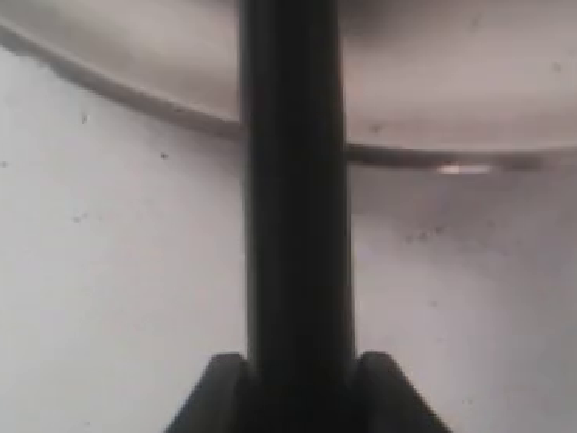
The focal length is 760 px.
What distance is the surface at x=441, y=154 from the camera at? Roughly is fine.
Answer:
Estimated at 0.12 m.
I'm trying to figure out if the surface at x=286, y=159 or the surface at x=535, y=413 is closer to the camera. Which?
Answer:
The surface at x=286, y=159 is nearer.
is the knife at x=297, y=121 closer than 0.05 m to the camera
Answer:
no
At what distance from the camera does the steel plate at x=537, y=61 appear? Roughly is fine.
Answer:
Approximately 0.12 m.
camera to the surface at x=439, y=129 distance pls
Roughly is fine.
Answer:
It's about 0.12 m away.
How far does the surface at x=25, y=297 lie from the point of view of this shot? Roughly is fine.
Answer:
It's about 0.14 m away.
